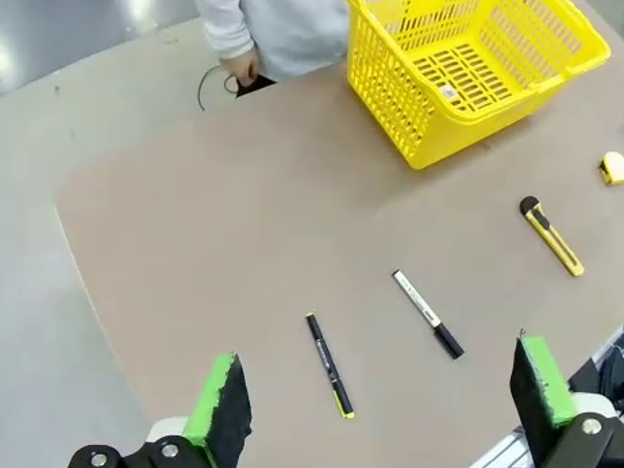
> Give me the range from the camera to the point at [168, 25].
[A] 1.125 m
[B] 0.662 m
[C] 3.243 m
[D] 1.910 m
D
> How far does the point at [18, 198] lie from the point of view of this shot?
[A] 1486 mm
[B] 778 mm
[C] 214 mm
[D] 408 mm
A
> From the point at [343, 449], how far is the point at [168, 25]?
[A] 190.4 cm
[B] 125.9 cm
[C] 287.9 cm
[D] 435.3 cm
A
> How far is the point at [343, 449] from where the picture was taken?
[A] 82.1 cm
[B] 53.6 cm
B
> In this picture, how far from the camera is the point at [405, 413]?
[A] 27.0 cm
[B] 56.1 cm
B
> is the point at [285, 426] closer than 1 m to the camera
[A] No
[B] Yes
B
